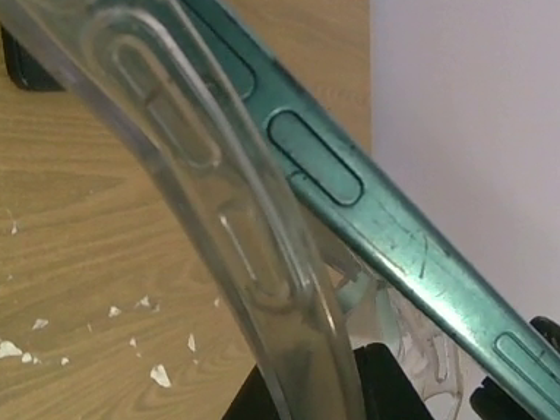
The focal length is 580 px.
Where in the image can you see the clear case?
[187,161]

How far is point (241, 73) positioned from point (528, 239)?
0.709 m

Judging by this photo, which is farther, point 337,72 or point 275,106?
point 337,72

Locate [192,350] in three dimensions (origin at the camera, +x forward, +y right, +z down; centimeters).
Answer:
(39.7, -5.8, 9.4)

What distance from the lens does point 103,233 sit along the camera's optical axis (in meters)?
0.320

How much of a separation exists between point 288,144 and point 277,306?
19 millimetres

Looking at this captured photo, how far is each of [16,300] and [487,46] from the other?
0.617m

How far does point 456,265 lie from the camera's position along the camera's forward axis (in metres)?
0.076

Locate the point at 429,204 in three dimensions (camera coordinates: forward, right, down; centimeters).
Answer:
(74.6, 19.7, -0.8)

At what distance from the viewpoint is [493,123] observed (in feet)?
2.296

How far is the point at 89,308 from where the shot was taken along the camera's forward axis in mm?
314

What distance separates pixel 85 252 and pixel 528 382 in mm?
266

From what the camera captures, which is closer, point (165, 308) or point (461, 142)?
point (165, 308)

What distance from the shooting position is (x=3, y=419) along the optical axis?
0.272m

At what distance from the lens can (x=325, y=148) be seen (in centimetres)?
6.8

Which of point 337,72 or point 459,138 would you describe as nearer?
point 337,72

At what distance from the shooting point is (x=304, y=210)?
72 millimetres

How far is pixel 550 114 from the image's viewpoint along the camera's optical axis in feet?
2.194
